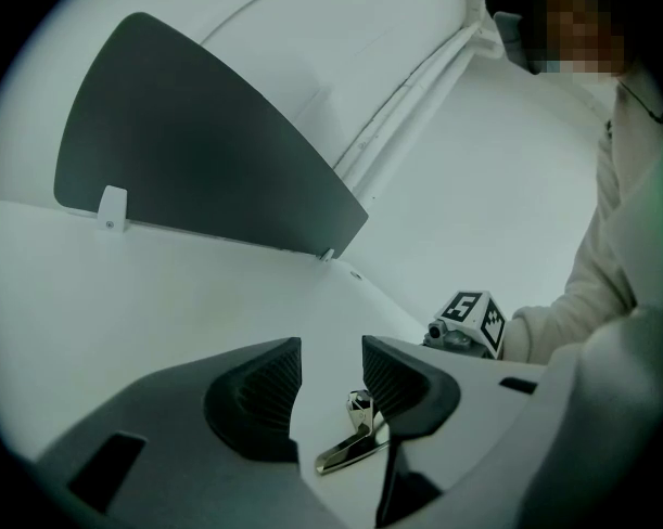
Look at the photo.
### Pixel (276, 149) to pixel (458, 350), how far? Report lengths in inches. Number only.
17.1

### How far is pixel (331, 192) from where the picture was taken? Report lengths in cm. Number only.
43.5

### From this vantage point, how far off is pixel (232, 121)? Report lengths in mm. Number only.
179

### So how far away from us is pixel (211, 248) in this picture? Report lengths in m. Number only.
0.274

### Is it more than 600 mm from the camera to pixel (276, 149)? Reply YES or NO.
NO.

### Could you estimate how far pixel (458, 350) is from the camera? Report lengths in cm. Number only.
17.1

